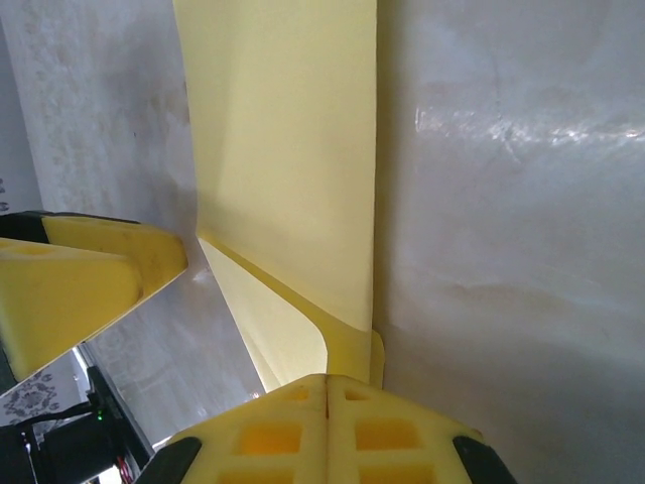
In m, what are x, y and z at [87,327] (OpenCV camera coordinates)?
(-0.070, 0.024, 0.117)

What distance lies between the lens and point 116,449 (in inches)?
15.99

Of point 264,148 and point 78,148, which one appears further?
point 78,148

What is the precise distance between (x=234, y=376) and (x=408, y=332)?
0.350ft

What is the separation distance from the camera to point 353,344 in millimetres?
102

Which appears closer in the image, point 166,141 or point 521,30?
point 521,30

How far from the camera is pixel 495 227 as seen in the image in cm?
7.1

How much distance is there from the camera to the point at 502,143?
6.7 cm

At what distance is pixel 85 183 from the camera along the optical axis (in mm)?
313

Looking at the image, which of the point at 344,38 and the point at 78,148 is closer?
the point at 344,38

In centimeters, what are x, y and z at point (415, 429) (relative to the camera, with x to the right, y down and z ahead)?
(1.6, 3.1, 6.7)

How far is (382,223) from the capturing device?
9.0 cm

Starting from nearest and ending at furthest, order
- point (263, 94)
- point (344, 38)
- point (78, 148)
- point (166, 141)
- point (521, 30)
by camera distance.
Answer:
point (521, 30), point (344, 38), point (263, 94), point (166, 141), point (78, 148)

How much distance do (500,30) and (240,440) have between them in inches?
3.15

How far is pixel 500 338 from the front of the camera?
0.245ft

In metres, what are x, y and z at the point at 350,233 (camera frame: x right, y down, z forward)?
(0.007, -0.003, 0.097)

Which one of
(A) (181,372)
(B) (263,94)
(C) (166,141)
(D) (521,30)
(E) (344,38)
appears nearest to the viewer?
(D) (521,30)

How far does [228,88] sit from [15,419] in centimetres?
77.6

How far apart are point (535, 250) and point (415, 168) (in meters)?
0.028

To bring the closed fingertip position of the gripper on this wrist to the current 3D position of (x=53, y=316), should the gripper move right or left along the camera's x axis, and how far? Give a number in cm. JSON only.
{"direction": "left", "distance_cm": 7.6}

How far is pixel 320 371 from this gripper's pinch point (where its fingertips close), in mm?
18

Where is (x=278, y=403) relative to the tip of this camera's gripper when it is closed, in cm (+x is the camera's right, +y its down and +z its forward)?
(-0.9, -0.5, -1.8)

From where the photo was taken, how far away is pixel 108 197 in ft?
0.882

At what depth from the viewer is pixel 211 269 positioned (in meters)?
0.166

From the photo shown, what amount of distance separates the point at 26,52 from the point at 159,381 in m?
0.356

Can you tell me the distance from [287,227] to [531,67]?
0.239 ft

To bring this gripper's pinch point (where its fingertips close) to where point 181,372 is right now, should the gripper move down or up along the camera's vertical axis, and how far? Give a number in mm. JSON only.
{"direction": "down", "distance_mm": 38}
